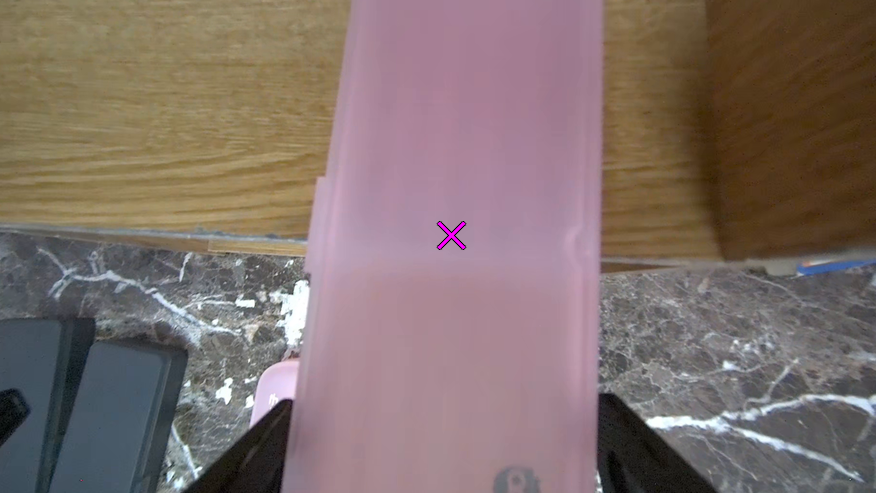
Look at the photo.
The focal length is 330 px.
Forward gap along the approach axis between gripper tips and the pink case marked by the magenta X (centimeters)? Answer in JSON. {"value_cm": 1.4}
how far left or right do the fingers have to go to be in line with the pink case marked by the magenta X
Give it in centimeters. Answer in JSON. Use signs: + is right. {"right_cm": -0.2}
